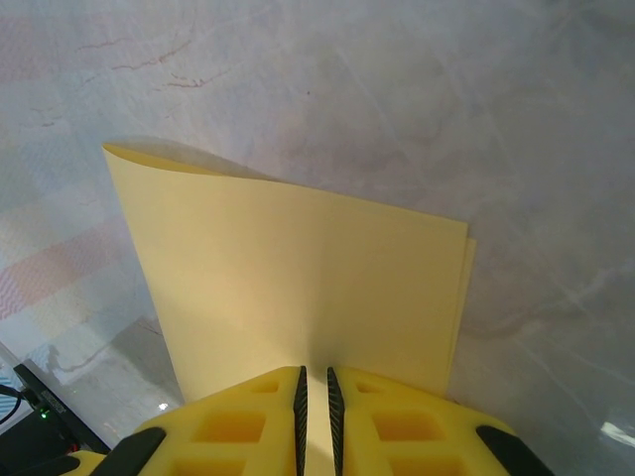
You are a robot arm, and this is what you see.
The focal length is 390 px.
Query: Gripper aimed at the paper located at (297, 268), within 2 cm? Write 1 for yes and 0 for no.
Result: 0
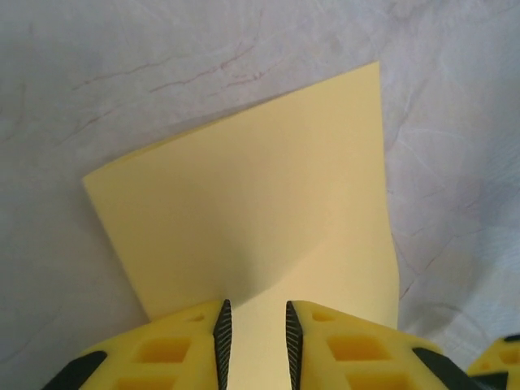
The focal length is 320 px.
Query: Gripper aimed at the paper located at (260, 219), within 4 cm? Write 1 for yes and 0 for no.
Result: 1
